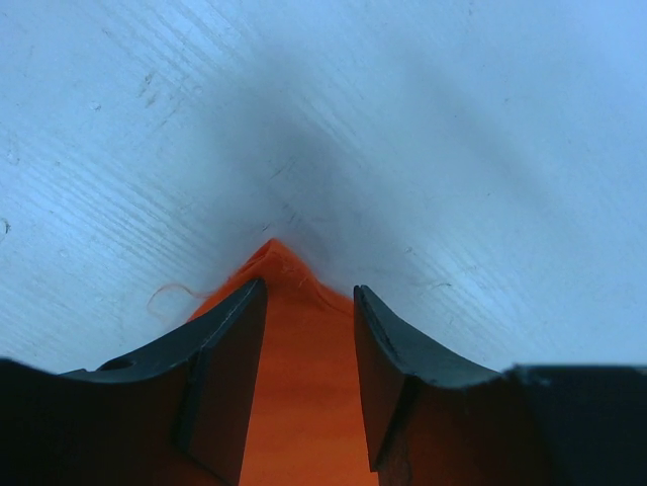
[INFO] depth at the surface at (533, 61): 15 centimeters.
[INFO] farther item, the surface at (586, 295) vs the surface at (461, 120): The surface at (586, 295).
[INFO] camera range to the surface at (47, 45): 12 centimeters.
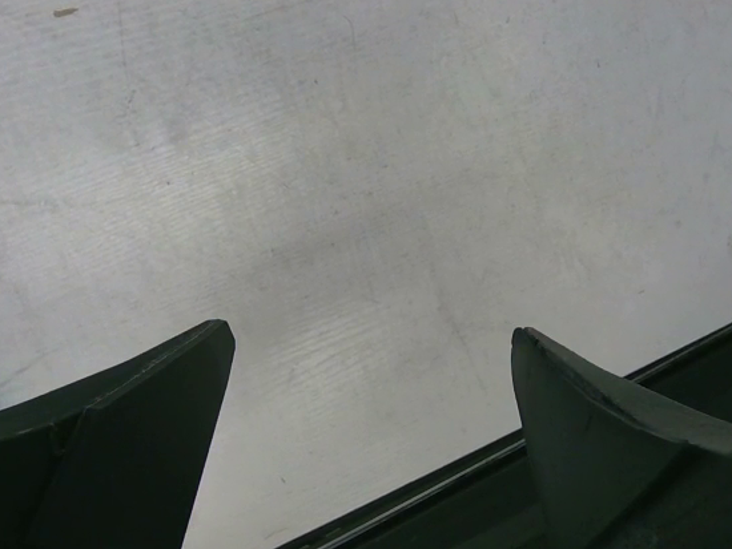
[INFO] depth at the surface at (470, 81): 33 centimeters.
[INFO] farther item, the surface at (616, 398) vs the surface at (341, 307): The surface at (341, 307).
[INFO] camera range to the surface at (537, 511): 38 centimeters.
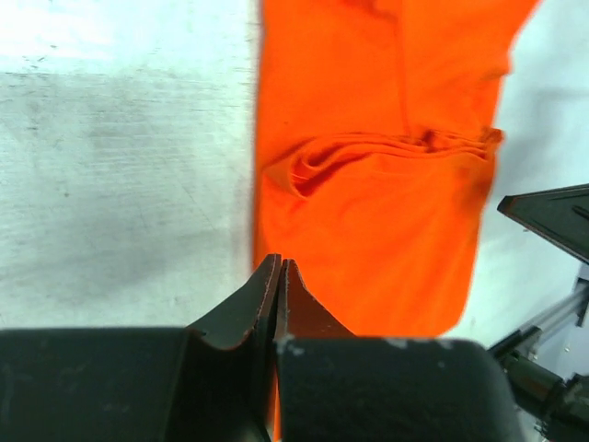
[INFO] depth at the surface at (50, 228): 14 centimeters.
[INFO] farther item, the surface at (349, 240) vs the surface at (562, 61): The surface at (562, 61).
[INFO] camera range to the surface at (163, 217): 17 centimeters.
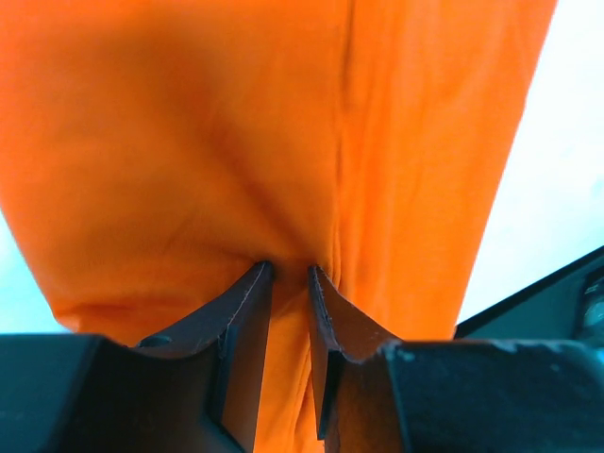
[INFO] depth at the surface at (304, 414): 18 centimeters.
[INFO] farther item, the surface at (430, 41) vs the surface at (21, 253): The surface at (430, 41).
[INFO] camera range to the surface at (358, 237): 16 centimeters.
